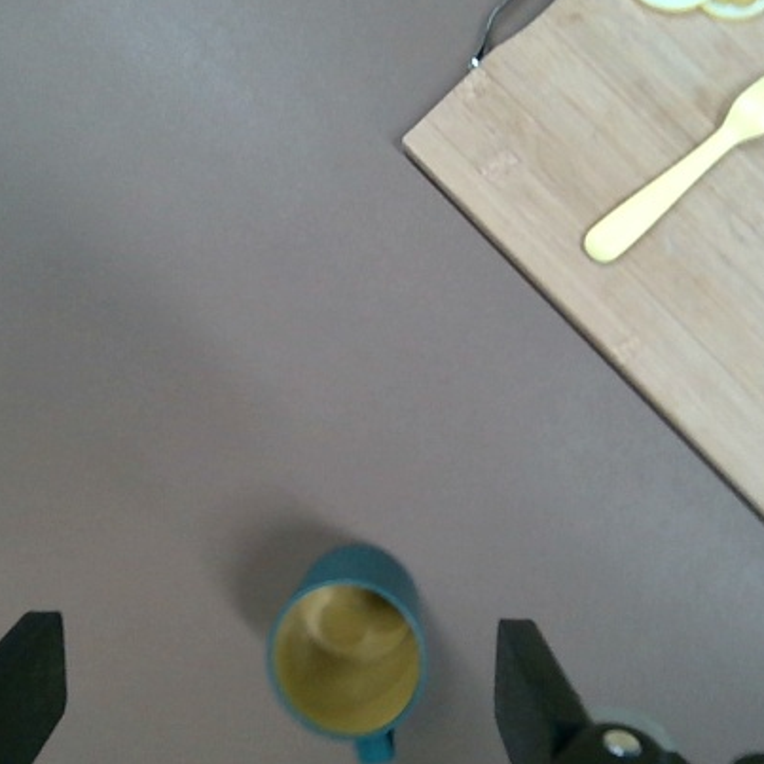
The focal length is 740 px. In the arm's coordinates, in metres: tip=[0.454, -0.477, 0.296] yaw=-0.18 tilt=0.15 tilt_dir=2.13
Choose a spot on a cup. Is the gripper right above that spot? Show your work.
Cup: at (345, 645)
Where the gripper would land: (361, 486)
Error right in the picture ≈ -0.011 m
Error up in the picture ≈ -0.097 m
Picture right, in the arm's axes = (cos(yaw), sin(yaw)) = (cos(-0.18), sin(-0.18)) = (0.984, -0.179)
Picture up, in the arm's axes = (-sin(yaw), cos(yaw)) = (0.179, 0.984)
Move = error right × picture right + error up × picture up = -0.011 × (0.984, -0.179) + (-0.097) × (0.179, 0.984) = (-0.028, -0.093) m
New position = tip + move = (0.454, -0.477) + (-0.028, -0.093) = (0.426, -0.570) m
Distance to move = √((-0.028)² + (-0.093)²) = 0.097 m
Lined up (within 0.02 m)? 0.097 ≥ 0.02, so no
